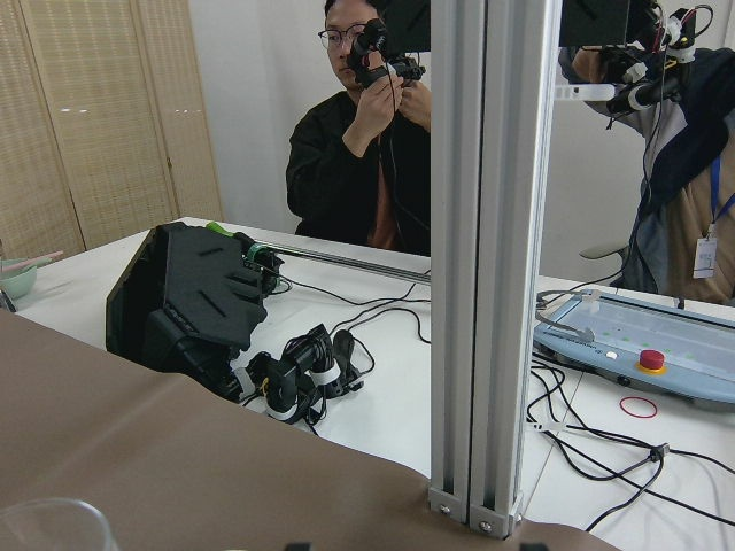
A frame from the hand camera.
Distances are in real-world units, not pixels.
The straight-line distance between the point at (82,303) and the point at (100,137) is 1085 millimetres.
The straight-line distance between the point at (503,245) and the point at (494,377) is 92 millimetres.
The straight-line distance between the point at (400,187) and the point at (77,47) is 1287 millimetres.
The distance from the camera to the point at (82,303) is 1042 millimetres.
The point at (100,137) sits 1892 millimetres from the camera.
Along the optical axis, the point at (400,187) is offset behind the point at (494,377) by 931 millimetres.
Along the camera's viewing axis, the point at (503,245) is 311 millimetres out.
